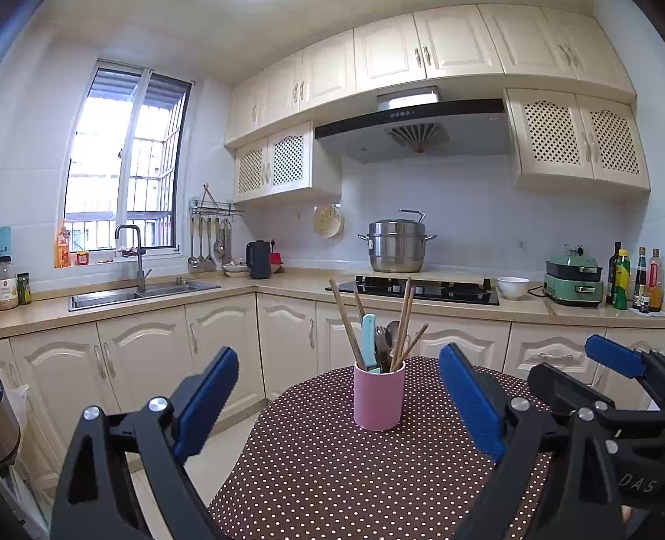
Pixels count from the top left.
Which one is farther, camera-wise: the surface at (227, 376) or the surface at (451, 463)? The surface at (451, 463).
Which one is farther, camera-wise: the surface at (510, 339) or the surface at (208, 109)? The surface at (208, 109).
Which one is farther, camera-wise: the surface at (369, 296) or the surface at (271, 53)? The surface at (271, 53).
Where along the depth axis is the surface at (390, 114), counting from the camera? 96.5 cm.
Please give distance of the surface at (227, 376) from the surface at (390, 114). 114.6 cm.
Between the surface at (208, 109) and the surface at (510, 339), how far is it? 220.9 cm.
